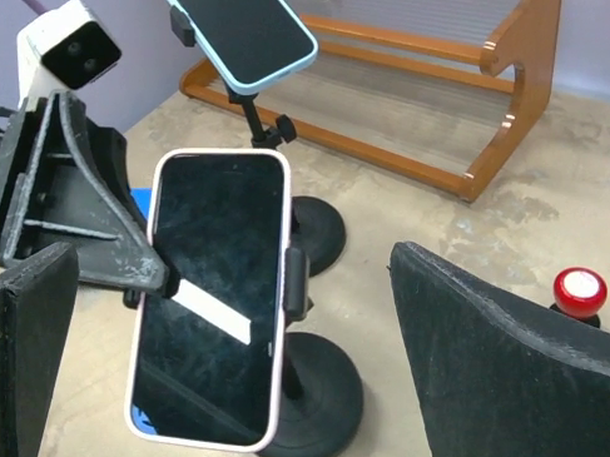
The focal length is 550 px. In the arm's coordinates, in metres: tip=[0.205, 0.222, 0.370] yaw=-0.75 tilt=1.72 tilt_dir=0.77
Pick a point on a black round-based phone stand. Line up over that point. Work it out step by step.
Black round-based phone stand: at (320, 420)
Where the gripper would land: below the picture
Gap right in the picture ≈ -0.030 m
Gap up in the picture ≈ 0.102 m
Picture right, in the arm's axes = (cos(yaw), sin(yaw)) = (cos(-0.75), sin(-0.75)) = (0.732, -0.682)
Picture up, in the arm's axes = (-sin(yaw), cos(yaw)) = (0.682, 0.732)
Move = gap right * picture right + gap up * picture up = -0.030 * (0.732, -0.682) + 0.102 * (0.682, 0.732) = (0.048, 0.095) m
Goal = tip + move = (0.205, 0.222) + (0.048, 0.095) = (0.253, 0.317) m
Length of the move = sqrt(0.048^2 + 0.095^2) = 0.106 m
Lined up before the move (within 0.02 m)? 0.106 >= 0.02, so no
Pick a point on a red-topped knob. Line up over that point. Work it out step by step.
Red-topped knob: at (581, 291)
Where the gripper would land: below the picture
Gap right in the picture ≈ 0.183 m
Gap up in the picture ≈ 0.150 m
Picture right, in the arm's axes = (cos(yaw), sin(yaw)) = (cos(-0.75), sin(-0.75)) = (0.732, -0.682)
Picture up, in the arm's axes = (-sin(yaw), cos(yaw)) = (0.682, 0.732)
Move = gap right * picture right + gap up * picture up = 0.183 * (0.732, -0.682) + 0.150 * (0.682, 0.732) = (0.236, -0.015) m
Goal = tip + move = (0.205, 0.222) + (0.236, -0.015) = (0.441, 0.207) m
Length of the move = sqrt(0.236^2 + (-0.015)^2) = 0.236 m
Lined up before the move (within 0.02 m)? 0.236 >= 0.02, so no
